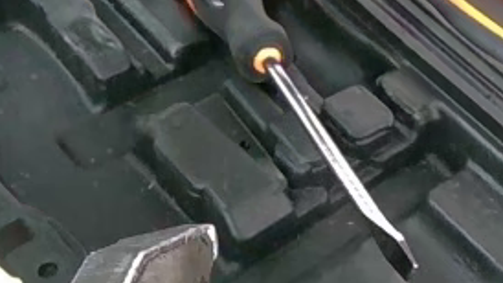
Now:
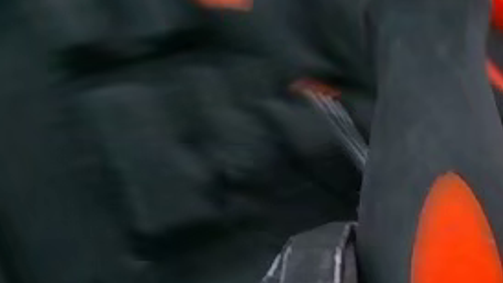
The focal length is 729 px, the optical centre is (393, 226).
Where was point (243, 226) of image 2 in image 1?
[317, 217]
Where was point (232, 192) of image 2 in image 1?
[300, 186]
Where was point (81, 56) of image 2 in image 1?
[117, 84]
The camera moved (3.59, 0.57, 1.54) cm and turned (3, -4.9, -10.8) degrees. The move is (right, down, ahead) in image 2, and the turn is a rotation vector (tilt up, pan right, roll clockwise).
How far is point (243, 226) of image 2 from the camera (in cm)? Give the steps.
In image 1: (317, 217)
Lens distortion: small
Corrected for the turn = (317, 217) rotated by (-3, 4.9, 10.8) degrees = (379, 247)
Parallax in x = 379 - 243 = 136 px
Pixels from centre = 379 - 393 = -14 px
Depth = (focal length * move right - pixels from centre * move ahead) / parallax = (729 * 3.59 - (-14) * 1.54) / 136 = (2617.11 - (-21.56)) / 136 = 2638.67 / 136 = 19.4 cm
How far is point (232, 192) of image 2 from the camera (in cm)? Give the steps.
In image 1: (300, 186)
Lens distortion: small
Corrected for the turn = (300, 186) rotated by (-3, 4.9, 10.8) degrees = (368, 213)
Parallax in x = 368 - 232 = 136 px
Pixels from centre = 368 - 393 = -25 px
Depth = (focal length * move right - pixels from centre * move ahead) / parallax = (729 * 3.59 - (-25) * 1.54) / 136 = (2617.11 - (-38.5)) / 136 = 2655.61 / 136 = 19.5 cm
